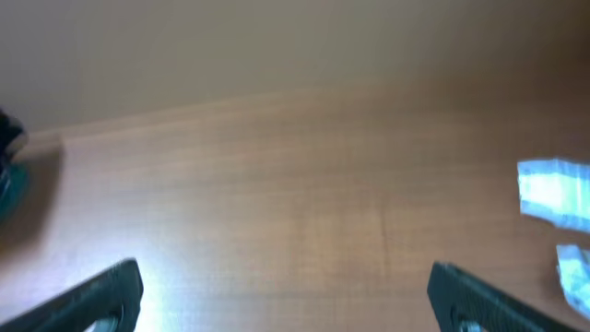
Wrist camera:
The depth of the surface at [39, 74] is 570mm.
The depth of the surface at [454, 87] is 508mm.
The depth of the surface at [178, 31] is 509mm.
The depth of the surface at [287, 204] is 414mm.
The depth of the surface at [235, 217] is 417mm.
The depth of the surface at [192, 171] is 496mm.
